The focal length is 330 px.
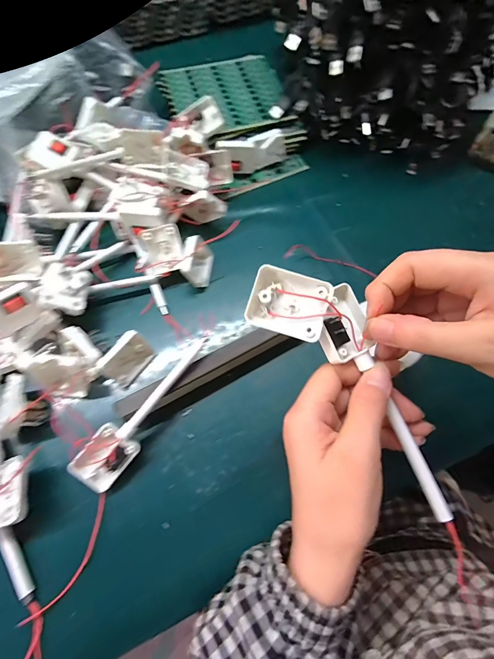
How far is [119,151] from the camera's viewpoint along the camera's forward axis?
37.1 centimetres

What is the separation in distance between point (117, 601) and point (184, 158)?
0.429m

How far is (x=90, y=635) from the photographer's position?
0.247 meters

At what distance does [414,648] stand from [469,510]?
0.226 m

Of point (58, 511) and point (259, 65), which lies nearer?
point (58, 511)

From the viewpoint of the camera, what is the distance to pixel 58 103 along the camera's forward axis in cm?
40.6

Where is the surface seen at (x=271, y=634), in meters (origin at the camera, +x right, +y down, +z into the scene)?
(0.014, 0.169, 0.181)

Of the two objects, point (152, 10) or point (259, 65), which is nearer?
point (259, 65)

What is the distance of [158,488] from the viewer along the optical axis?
0.286m

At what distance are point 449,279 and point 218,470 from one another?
0.774 ft

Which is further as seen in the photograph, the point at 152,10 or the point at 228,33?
the point at 228,33

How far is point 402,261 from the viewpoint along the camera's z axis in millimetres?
191

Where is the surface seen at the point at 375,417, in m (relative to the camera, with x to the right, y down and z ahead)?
(0.072, 0.049, 0.182)

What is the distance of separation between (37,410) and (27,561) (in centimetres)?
11.9

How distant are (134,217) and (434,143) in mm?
426

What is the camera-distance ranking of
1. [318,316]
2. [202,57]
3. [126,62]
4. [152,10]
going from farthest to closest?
[202,57] → [152,10] → [126,62] → [318,316]

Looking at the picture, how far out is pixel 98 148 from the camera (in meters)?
0.388

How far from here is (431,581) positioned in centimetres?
27.8

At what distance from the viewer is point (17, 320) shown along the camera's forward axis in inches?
12.38

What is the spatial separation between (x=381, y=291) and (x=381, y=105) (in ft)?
1.158

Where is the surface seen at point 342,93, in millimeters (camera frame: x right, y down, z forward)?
(118, -293, 406)

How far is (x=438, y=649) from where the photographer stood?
0.198 metres

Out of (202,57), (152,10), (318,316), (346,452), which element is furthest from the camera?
(202,57)
